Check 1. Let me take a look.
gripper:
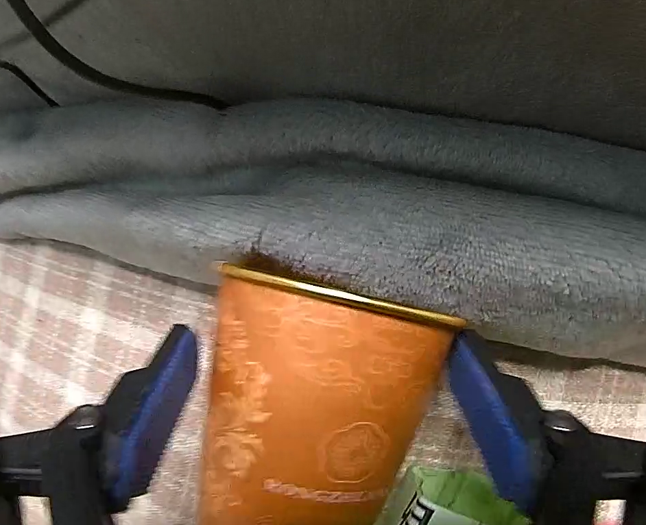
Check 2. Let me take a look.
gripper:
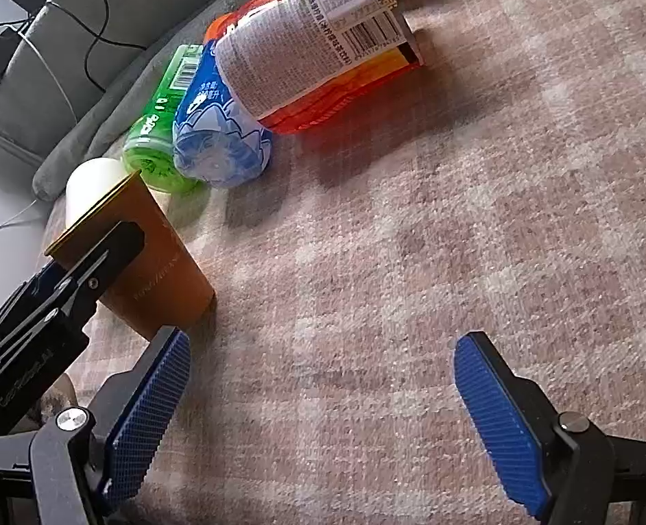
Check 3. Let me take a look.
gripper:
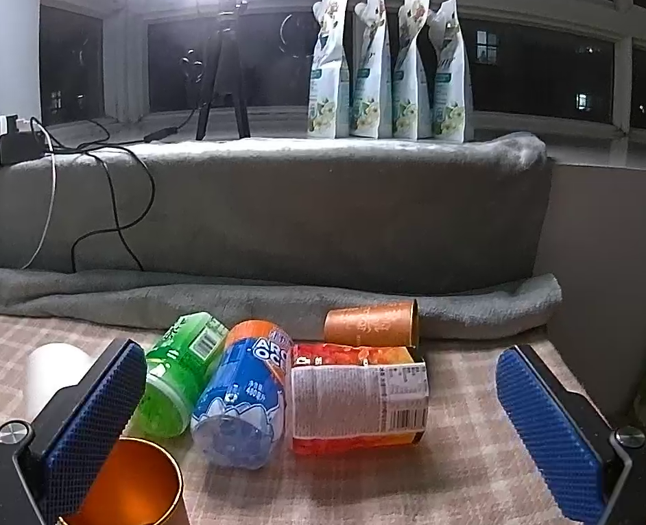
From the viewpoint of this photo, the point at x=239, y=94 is 20.1 inches away.
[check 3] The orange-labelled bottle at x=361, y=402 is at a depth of 10.7 inches.
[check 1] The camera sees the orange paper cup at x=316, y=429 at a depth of 3.4 inches.
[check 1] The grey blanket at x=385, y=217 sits 4.1 inches from the camera.
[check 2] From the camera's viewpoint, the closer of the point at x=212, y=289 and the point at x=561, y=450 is the point at x=561, y=450.
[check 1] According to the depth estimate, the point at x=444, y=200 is 4.0 inches from the camera.
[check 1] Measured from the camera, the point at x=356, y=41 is 3.4 inches away.
